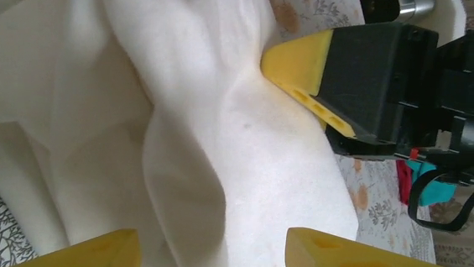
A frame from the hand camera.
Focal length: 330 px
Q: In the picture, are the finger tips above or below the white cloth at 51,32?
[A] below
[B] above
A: A
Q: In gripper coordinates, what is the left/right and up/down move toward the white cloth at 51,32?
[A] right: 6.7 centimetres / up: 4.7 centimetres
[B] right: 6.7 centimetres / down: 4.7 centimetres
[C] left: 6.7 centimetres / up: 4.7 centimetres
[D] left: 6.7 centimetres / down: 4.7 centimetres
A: C
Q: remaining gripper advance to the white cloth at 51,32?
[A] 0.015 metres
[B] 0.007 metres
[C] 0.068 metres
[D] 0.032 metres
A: C
